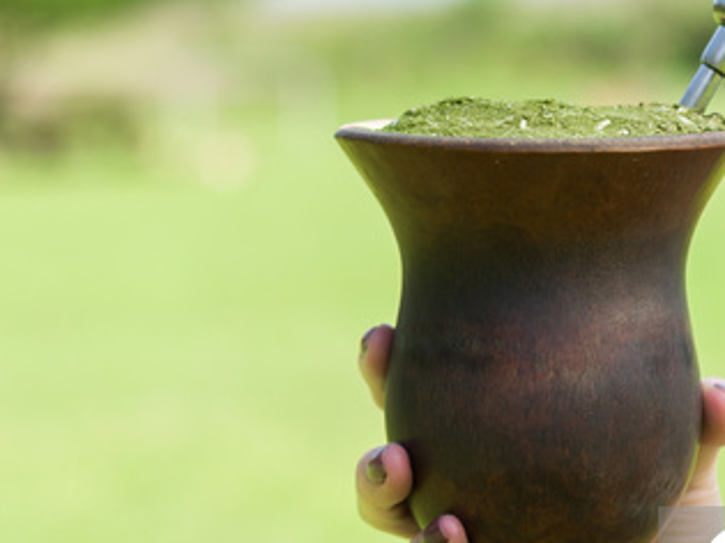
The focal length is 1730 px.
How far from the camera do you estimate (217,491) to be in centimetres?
487

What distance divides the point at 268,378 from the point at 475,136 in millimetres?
5198

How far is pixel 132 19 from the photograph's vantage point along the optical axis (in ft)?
55.9

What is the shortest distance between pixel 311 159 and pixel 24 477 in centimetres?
1116

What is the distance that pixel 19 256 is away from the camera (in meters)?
9.63

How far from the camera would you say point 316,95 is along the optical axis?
24.5 meters

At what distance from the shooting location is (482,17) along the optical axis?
94.1 feet

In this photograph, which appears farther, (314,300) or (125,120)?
(125,120)

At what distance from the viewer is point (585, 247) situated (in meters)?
1.17

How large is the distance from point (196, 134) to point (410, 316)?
16.0 meters

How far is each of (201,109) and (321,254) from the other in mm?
10232

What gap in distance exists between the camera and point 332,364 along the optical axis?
6501mm

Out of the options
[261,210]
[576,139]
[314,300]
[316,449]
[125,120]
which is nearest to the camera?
[576,139]

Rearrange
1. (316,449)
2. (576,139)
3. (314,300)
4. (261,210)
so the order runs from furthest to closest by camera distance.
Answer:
(261,210) → (314,300) → (316,449) → (576,139)

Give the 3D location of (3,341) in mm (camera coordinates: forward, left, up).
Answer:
(7161, 1497, -293)

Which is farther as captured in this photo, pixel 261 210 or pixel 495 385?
pixel 261 210

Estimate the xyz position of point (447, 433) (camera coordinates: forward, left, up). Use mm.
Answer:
(1183, -58, -110)

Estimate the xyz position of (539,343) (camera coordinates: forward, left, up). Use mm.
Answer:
(1172, -119, -49)

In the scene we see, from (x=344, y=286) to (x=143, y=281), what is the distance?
106 centimetres

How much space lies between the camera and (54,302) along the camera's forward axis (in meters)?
8.08

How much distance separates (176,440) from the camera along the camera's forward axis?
17.8 ft

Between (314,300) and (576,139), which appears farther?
(314,300)

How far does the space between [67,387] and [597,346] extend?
524cm
